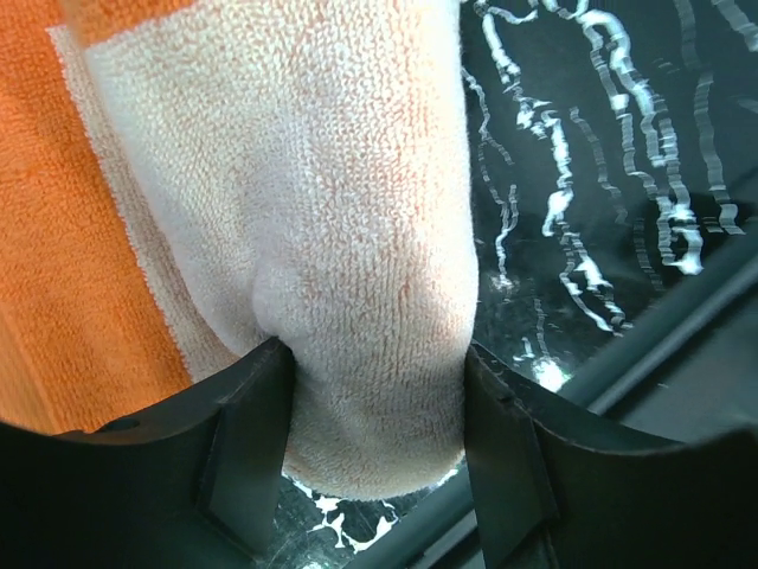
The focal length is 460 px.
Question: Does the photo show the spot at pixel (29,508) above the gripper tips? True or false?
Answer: False

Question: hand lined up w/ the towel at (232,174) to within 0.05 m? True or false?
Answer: False

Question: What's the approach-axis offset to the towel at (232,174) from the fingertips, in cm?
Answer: 1.1 cm

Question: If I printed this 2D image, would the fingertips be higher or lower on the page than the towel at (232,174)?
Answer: Lower

